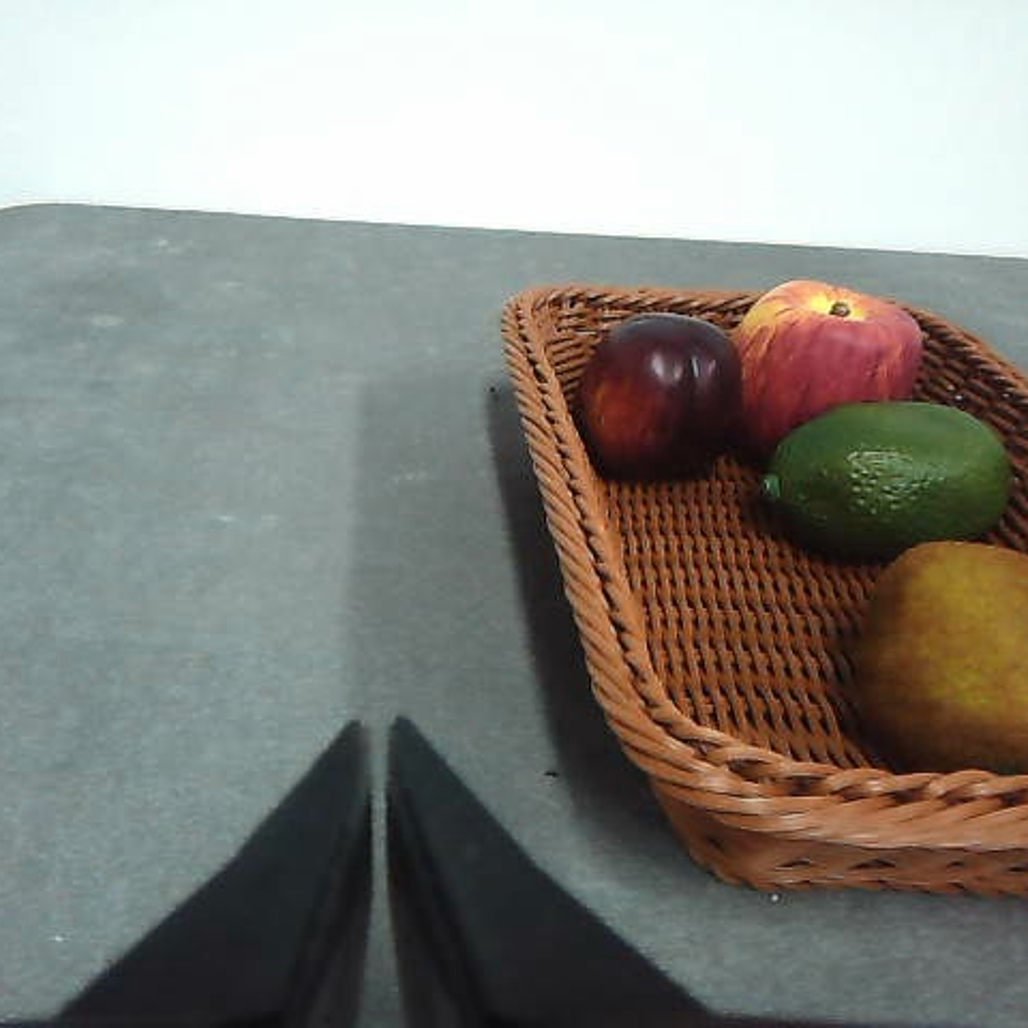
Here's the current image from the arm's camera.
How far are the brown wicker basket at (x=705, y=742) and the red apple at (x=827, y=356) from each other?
About 218 mm, straight-line.
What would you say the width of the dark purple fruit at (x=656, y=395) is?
Probably around 61 mm.
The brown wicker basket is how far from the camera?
199 mm, roughly.
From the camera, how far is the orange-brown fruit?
Close to 245 mm.
